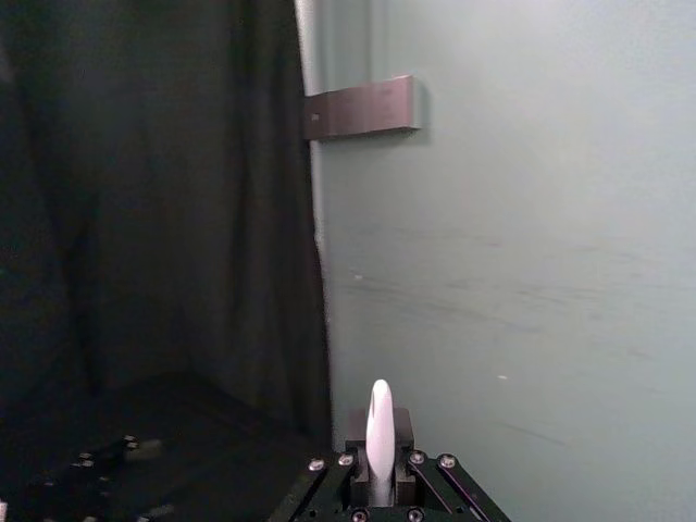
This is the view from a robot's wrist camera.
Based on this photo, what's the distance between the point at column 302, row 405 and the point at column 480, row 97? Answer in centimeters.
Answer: Roughly 76 cm in a straight line.
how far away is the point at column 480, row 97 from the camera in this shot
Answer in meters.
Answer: Depth: 0.69 m.
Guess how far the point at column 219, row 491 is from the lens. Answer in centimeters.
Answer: Roughly 55 cm from the viewpoint.
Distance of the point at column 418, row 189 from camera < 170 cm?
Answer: Yes.
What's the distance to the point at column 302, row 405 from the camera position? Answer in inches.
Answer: The point at column 302, row 405 sits about 40 in away.
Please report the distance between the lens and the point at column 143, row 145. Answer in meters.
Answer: The point at column 143, row 145 sits about 0.78 m away.
